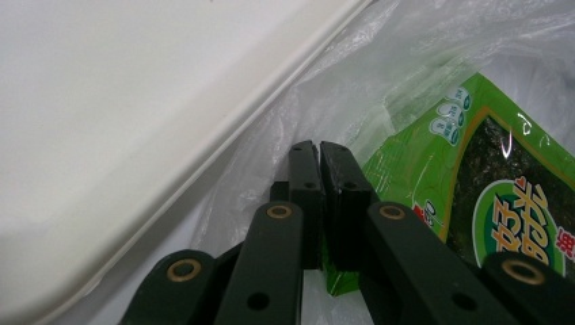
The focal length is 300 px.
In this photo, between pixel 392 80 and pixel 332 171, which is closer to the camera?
pixel 332 171

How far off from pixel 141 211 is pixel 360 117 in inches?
3.20

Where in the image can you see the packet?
[488, 188]

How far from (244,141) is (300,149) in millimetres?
19

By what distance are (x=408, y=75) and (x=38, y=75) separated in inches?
5.28

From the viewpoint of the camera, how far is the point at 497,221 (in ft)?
0.374

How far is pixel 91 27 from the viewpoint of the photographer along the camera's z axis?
10.1 centimetres

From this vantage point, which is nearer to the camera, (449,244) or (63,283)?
(63,283)

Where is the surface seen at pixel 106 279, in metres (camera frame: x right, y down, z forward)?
(-0.053, 0.034, 0.086)

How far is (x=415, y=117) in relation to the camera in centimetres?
11.0

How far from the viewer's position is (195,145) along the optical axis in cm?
10.3

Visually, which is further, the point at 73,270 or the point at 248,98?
the point at 248,98

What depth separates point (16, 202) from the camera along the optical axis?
8.3cm

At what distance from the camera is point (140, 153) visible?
96 millimetres

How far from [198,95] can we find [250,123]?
0.024 meters

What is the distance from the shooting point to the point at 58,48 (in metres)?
0.096

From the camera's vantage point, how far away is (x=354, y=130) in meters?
0.107

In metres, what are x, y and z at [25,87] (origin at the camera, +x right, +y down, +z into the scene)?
(-0.081, -0.023, 0.090)
